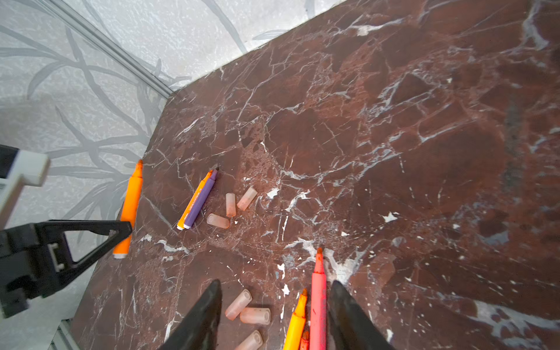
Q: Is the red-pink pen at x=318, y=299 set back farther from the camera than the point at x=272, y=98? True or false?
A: False
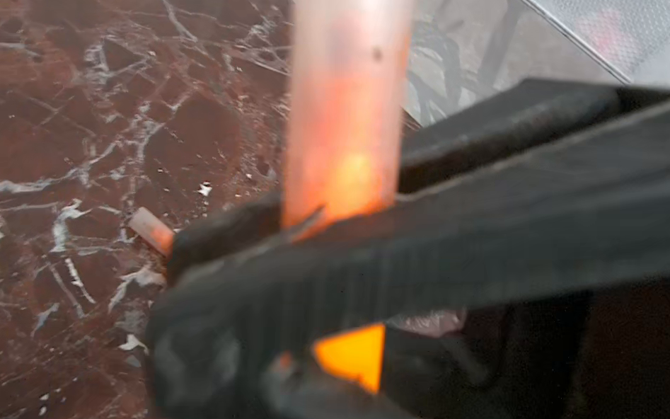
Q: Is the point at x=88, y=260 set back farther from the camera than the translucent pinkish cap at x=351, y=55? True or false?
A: True
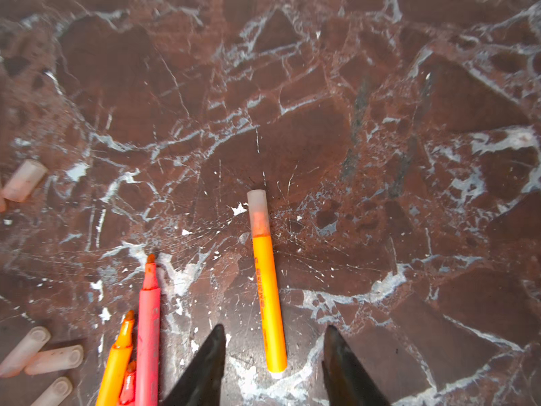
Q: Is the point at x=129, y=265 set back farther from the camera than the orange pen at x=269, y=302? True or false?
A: True
